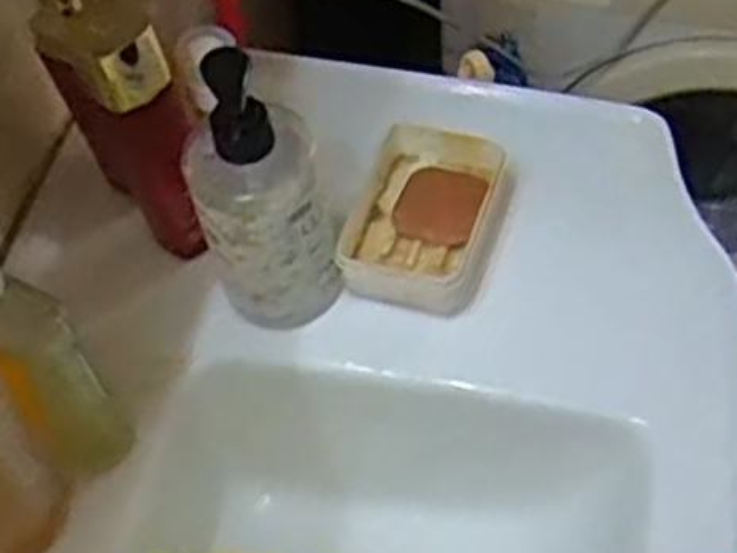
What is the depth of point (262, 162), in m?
0.553
